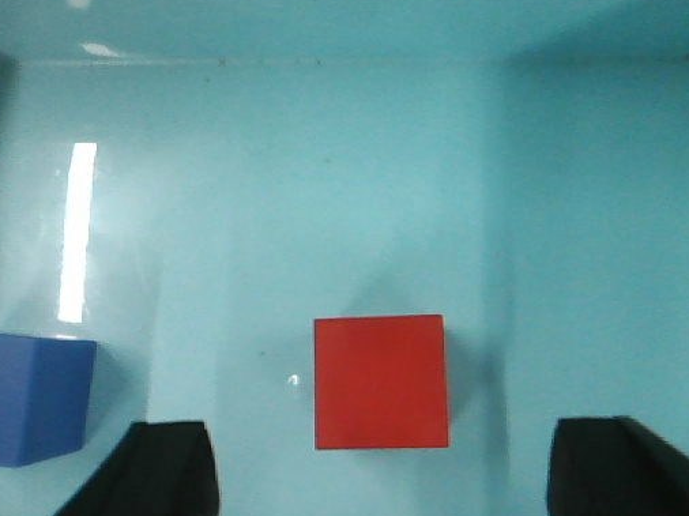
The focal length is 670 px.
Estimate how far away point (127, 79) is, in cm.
23.3
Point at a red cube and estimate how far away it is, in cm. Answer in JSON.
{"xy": [380, 381], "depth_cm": 17.8}
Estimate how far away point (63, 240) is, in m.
0.225
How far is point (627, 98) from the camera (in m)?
0.224
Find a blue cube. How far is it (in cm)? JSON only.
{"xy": [10, 395], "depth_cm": 18.5}
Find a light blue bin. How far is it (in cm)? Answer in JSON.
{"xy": [643, 184], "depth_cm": 22.0}
